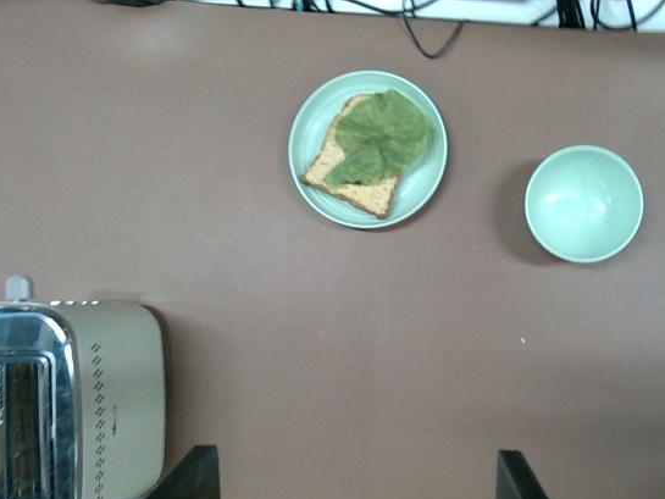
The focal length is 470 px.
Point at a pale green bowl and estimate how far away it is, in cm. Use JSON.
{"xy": [583, 194], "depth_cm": 58.7}
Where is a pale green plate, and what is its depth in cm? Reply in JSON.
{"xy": [421, 181], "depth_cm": 60.0}
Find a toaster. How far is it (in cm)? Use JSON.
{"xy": [79, 364], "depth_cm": 46.5}
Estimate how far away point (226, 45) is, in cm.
62.9
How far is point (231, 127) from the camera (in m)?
0.63
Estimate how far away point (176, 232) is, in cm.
63.0
